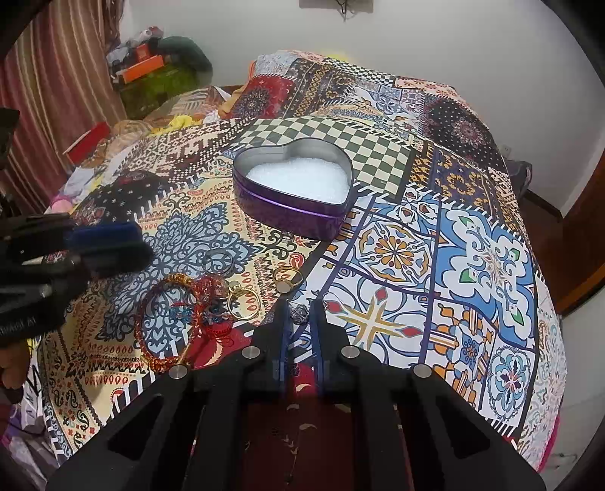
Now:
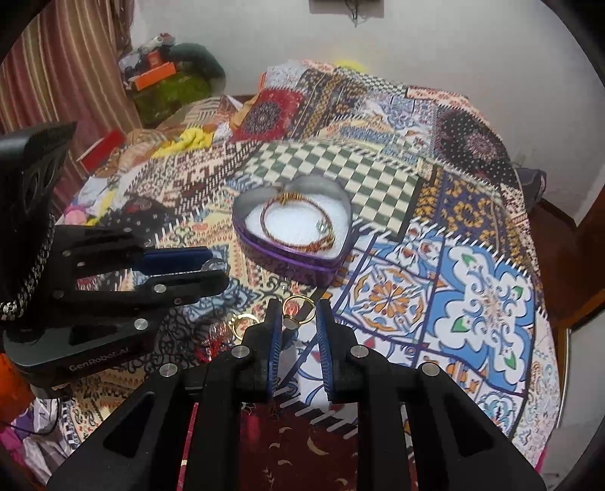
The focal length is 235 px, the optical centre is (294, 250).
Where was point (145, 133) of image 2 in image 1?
[132, 124]
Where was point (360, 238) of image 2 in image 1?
[359, 198]
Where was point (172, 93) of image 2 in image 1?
[159, 86]
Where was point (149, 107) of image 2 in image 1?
[135, 101]
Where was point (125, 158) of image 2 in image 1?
[112, 148]
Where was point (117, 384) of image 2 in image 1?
[103, 355]
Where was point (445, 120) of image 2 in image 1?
[432, 108]
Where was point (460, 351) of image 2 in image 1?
[472, 300]
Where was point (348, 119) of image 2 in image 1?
[337, 103]
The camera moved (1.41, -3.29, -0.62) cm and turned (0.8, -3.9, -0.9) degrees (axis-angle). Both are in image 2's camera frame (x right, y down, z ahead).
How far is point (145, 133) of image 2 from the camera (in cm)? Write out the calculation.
Same point in image 1: (132, 124)
Lens distortion: too large to triangulate
Depth by eye ≈ 80.1 cm
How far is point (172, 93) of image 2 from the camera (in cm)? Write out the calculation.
Same point in image 1: (159, 86)
Lens distortion: too large to triangulate
Depth by eye ≈ 113.6 cm
